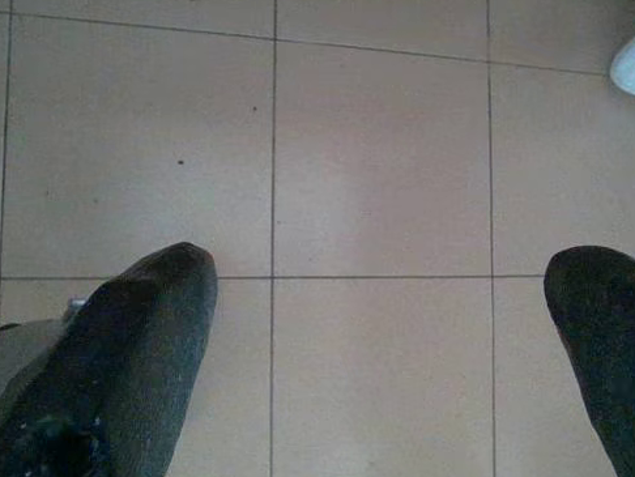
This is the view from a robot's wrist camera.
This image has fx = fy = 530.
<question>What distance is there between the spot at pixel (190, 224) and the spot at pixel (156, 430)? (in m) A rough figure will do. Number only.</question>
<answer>0.61</answer>
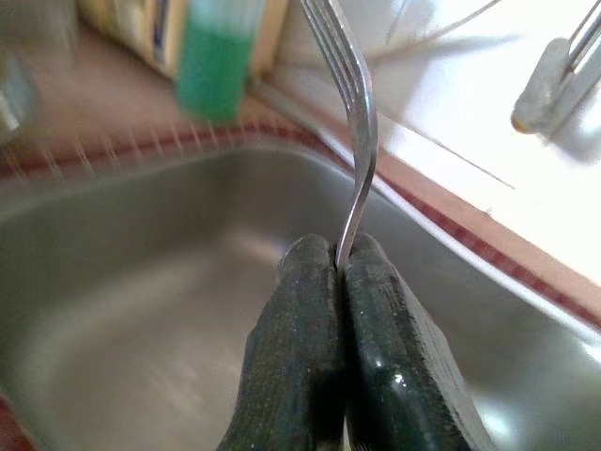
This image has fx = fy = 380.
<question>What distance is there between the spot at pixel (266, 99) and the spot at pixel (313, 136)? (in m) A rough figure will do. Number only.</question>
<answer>0.07</answer>
